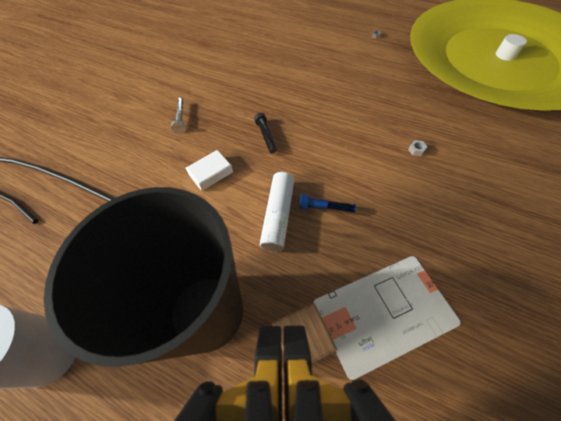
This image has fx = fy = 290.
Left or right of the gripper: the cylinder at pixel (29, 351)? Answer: left
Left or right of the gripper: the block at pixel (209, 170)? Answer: left
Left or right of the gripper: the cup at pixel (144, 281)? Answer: left
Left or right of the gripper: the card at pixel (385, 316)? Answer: right
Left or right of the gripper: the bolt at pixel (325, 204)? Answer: right
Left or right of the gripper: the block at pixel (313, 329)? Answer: right
